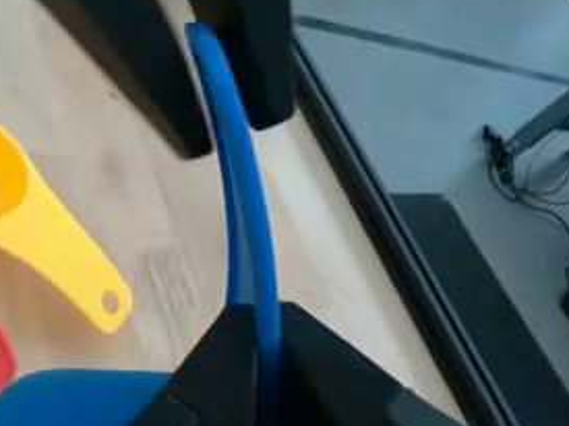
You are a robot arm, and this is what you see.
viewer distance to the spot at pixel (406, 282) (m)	0.47
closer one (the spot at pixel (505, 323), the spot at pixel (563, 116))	spot at pixel (505, 323)
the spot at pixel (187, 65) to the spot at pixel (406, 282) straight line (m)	0.39
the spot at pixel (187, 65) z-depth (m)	0.09
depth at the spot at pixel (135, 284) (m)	0.34
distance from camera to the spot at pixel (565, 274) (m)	2.50
